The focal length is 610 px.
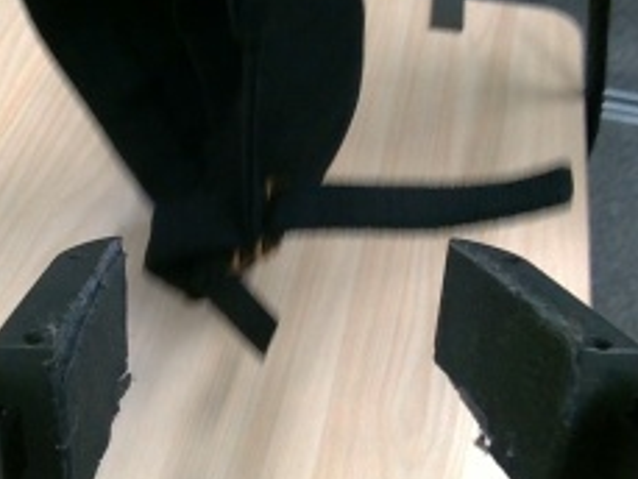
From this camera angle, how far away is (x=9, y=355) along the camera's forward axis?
65 mm

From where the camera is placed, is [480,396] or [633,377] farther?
[480,396]

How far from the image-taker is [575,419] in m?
0.08

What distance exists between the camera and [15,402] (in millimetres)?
67

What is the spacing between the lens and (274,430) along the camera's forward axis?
0.25 metres

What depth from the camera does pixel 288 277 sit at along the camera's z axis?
0.957 feet

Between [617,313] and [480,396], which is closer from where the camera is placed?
[480,396]

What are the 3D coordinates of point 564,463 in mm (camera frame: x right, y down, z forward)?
(29, 27, 78)

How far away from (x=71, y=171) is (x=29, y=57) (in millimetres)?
110

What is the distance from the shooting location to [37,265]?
0.28 m

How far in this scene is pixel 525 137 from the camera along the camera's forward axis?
358mm

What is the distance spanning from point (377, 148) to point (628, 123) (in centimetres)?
120.2

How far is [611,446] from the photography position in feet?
0.25

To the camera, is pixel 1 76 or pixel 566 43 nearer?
pixel 1 76

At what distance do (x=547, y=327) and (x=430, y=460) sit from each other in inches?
7.32

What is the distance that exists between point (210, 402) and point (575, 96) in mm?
279

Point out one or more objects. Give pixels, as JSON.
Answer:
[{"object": "dangling strap", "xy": [436, 201]}]

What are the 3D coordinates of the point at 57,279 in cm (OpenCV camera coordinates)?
(-3.8, 0.6, 8.3)
